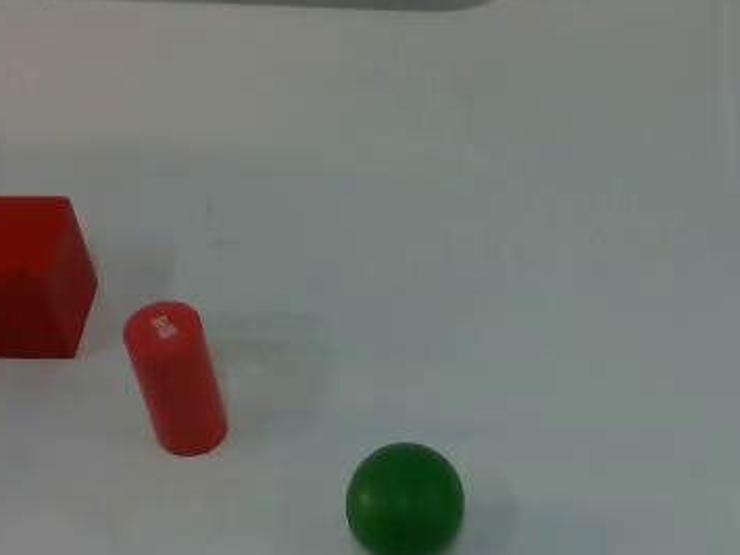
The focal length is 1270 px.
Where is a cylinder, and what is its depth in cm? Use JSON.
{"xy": [176, 374], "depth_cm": 47.5}
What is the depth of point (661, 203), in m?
0.61
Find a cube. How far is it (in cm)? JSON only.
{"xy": [7, 274], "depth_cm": 51.0}
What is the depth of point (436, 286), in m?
0.58
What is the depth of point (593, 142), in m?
0.65
